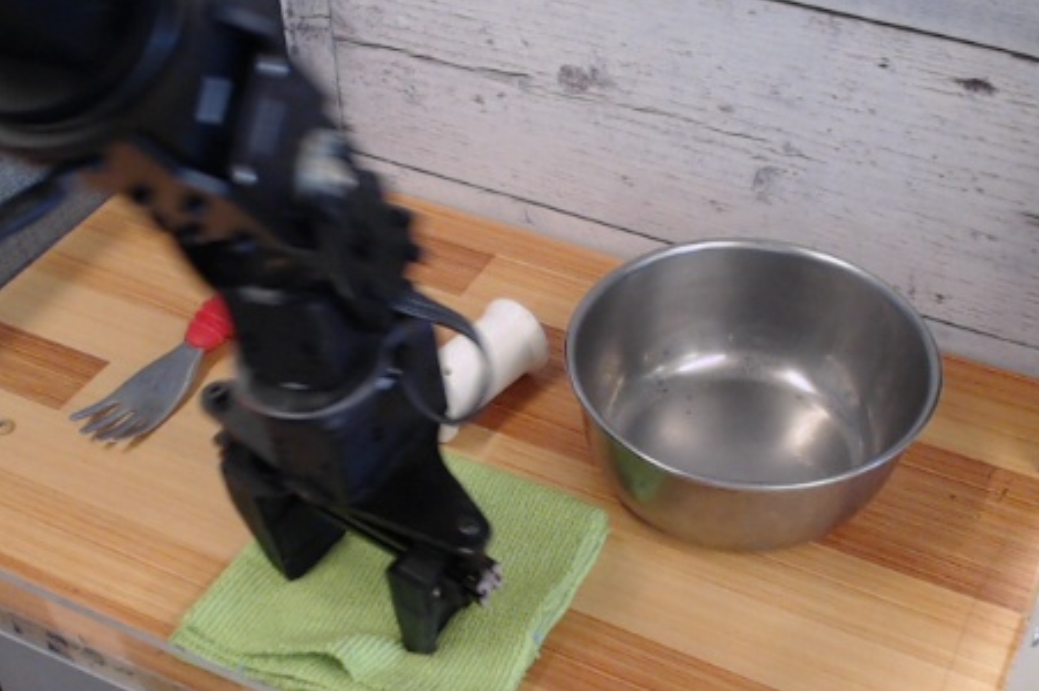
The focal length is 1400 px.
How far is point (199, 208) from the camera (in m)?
0.274
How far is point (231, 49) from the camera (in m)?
0.267
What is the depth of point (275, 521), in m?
0.428
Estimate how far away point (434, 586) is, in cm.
39.2
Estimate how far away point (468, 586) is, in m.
0.391
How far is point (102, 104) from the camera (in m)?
0.226
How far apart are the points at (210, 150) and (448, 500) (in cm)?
14.0
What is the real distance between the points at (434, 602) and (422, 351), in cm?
7.1
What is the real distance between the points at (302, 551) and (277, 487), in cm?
3.5
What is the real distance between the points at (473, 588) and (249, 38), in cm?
17.3
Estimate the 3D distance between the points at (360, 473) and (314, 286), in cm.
7.0
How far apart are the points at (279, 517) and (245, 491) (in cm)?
1.9
